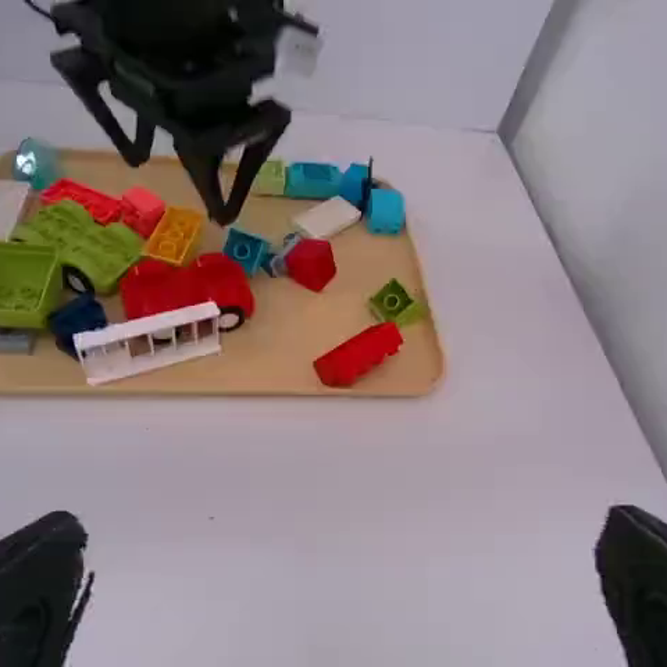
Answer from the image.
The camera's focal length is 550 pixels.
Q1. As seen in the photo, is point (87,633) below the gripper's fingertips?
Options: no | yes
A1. yes

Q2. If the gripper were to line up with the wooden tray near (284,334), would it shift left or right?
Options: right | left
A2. left

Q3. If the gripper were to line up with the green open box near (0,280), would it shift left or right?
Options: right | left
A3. left

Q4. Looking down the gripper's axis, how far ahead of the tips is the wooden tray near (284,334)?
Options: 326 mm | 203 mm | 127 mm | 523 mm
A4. 326 mm

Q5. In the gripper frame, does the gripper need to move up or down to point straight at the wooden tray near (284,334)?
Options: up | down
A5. down

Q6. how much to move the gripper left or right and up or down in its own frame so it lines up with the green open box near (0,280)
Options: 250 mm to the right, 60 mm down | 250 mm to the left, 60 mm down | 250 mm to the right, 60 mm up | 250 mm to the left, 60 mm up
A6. 250 mm to the left, 60 mm down

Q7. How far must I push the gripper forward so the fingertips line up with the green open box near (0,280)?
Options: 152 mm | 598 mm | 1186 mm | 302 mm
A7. 302 mm

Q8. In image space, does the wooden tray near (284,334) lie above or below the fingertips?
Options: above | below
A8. above

